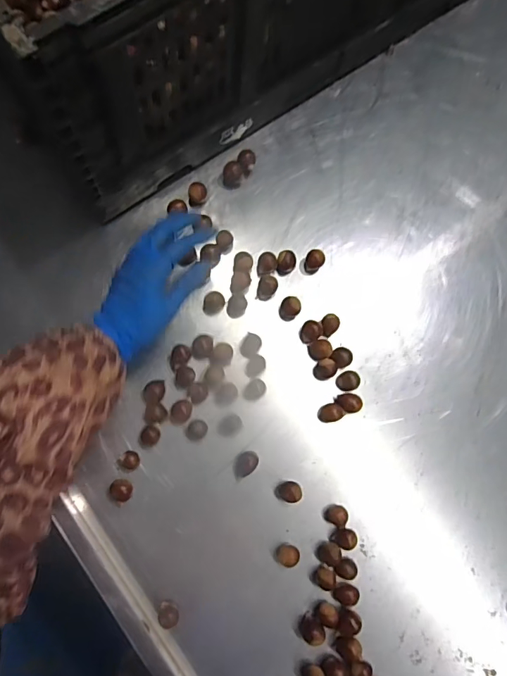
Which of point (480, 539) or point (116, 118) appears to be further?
point (480, 539)

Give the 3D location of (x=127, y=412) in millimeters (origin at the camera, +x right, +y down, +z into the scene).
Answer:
(-136, 82, 452)

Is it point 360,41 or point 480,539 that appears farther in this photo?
point 360,41

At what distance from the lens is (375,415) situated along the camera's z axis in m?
0.48

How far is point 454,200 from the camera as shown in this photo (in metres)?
0.56

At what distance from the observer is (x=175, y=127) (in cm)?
47.0

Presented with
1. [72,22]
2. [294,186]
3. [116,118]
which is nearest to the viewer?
[72,22]

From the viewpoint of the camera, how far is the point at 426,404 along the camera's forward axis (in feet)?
1.61

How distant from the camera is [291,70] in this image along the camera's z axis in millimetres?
518

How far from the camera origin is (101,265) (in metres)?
0.50

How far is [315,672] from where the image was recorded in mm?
403

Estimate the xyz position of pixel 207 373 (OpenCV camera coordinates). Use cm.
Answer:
(-5.1, 4.1, 46.0)

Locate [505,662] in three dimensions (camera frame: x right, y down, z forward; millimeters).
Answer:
(260, 338, 435)

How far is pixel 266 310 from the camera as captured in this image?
50.5cm

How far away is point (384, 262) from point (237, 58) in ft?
0.86

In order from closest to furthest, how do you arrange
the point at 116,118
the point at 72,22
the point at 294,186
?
the point at 72,22 → the point at 116,118 → the point at 294,186

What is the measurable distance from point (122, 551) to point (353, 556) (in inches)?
9.46

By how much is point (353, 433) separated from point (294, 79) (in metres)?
0.41

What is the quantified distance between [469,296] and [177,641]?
1.626 feet

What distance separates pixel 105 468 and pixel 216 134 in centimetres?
38.5

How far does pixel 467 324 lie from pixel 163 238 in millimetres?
356

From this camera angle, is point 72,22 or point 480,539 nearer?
point 72,22

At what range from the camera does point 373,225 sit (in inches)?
21.29
